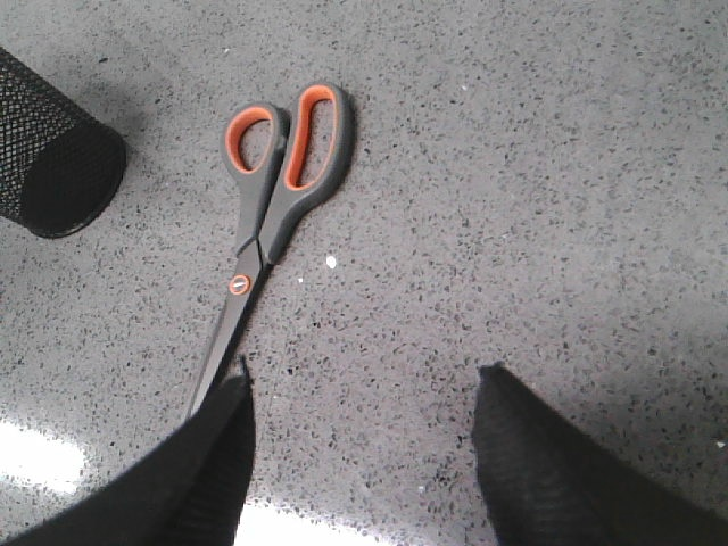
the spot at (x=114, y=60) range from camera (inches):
15
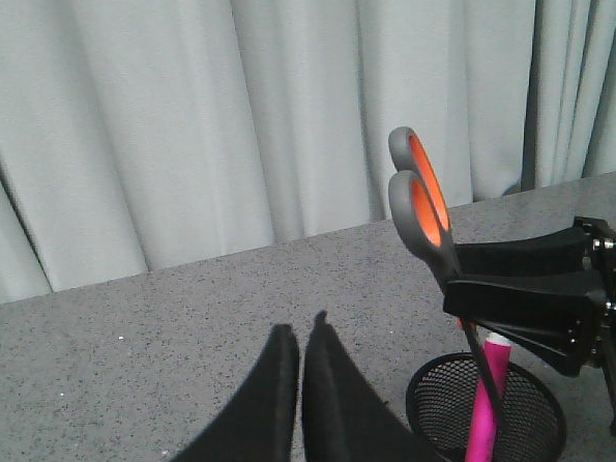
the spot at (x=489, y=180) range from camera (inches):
30
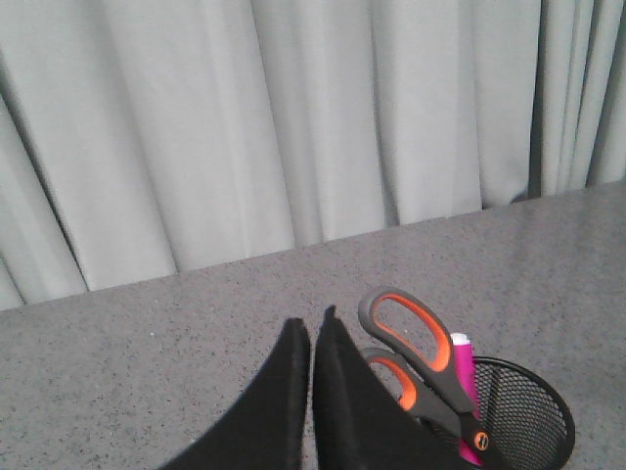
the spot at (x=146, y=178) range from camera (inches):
22
